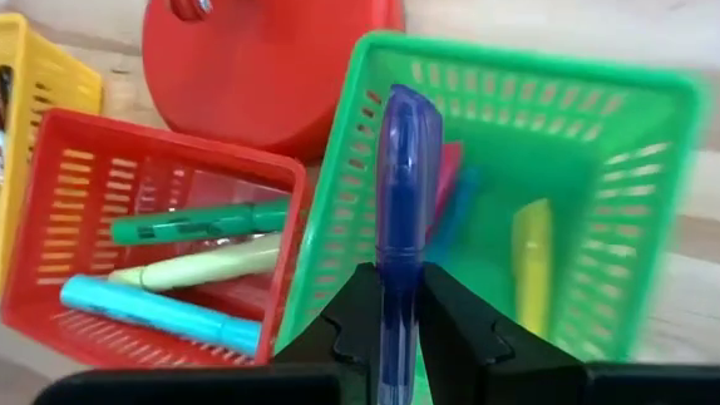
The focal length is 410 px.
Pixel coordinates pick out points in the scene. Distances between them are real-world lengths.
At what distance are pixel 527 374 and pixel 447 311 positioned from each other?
0.03m

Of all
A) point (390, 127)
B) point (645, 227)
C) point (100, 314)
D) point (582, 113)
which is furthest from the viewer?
point (100, 314)

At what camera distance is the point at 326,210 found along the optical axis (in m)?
0.16

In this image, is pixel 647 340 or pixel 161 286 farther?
pixel 161 286

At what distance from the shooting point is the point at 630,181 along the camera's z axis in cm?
14.1

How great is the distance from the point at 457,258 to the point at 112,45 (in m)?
0.26

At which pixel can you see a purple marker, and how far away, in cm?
[402, 222], 9.0 cm

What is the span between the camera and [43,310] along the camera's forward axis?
8.34 inches

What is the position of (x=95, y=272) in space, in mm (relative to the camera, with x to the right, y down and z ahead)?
(-156, 41, 238)

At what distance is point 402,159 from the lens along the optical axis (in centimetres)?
8.7

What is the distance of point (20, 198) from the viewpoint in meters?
0.21

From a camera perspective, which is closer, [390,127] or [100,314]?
[390,127]

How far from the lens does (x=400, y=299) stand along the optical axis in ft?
0.31

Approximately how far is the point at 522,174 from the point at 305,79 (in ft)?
0.36

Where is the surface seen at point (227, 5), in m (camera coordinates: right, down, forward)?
(-0.069, -0.102, 0.211)

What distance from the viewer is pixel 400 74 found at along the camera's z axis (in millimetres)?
165

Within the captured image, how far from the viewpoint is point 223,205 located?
23.1 centimetres

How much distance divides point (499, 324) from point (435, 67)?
0.357 ft
